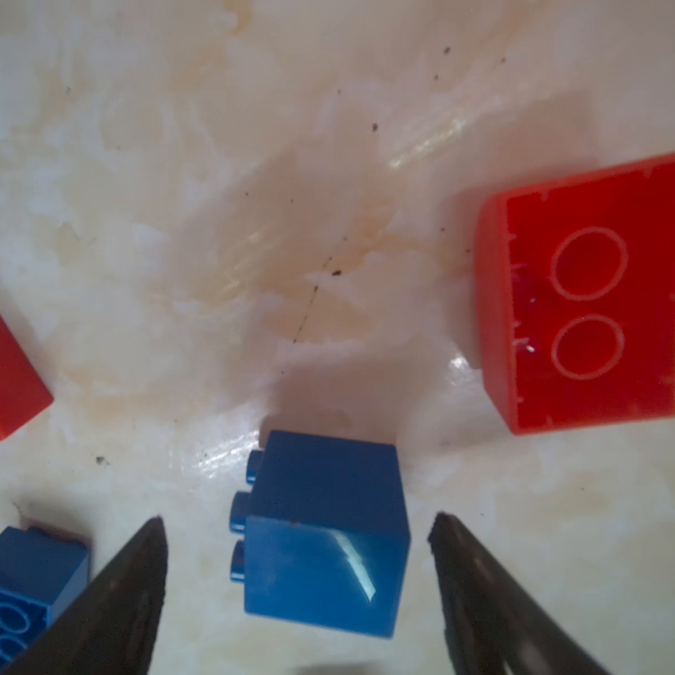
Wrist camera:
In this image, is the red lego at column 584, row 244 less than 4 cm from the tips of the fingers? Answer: No
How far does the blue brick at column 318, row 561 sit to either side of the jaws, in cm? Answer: right by 0.6
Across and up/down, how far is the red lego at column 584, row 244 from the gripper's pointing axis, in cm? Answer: right by 5.6 and up by 6.7
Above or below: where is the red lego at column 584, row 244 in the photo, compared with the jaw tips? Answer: Above
